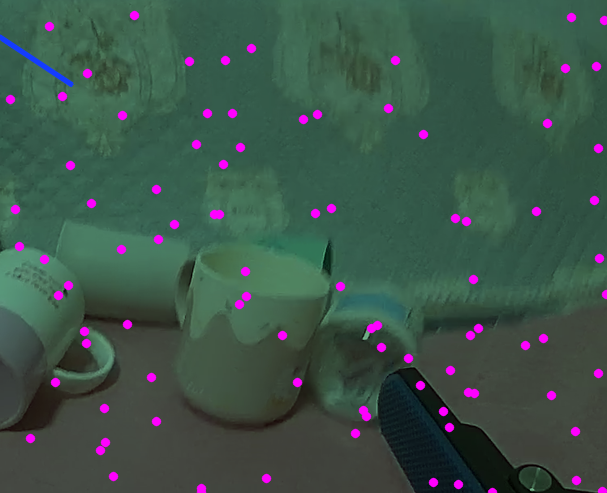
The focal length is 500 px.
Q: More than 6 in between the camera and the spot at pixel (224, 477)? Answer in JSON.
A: {"estimate": true}
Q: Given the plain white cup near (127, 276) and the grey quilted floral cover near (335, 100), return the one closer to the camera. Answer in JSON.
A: {"estimate": "plain white cup"}
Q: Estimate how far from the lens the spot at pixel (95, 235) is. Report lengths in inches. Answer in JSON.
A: {"estimate_in": 14.7}
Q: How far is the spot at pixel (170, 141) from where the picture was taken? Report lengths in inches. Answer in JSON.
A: {"estimate_in": 20.4}
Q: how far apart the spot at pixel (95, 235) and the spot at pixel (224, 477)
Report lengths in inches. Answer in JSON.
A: {"estimate_in": 8.9}
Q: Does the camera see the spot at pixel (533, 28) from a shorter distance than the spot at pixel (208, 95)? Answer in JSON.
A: {"estimate": false}
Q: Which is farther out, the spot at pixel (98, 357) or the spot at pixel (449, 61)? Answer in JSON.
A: {"estimate": "spot at pixel (449, 61)"}
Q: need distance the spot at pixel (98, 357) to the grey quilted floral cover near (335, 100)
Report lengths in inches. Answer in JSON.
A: {"estimate_in": 15.0}
